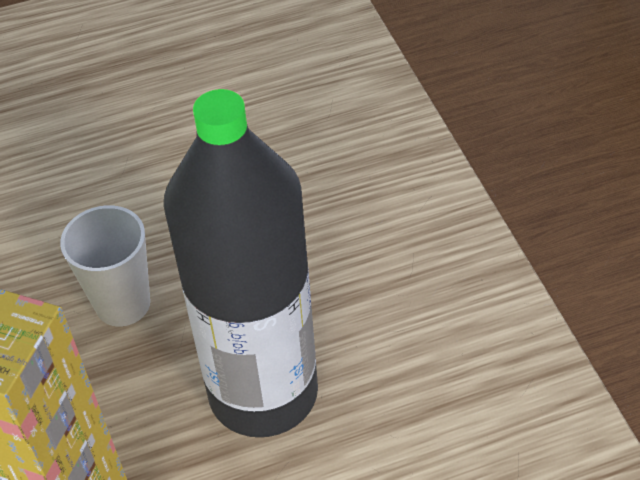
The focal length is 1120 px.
Operator: What's the range from the camera to the bottle at (244, 271) (m)?
Robot: About 0.703 metres.
Operator: If I'm looking through this camera, how far away is the point at (234, 254) (m)?
Robot: About 0.689 metres.
Operator: Of the two, the point at (1, 35) and the point at (543, 158), which is closest to the camera?
Robot: The point at (1, 35).
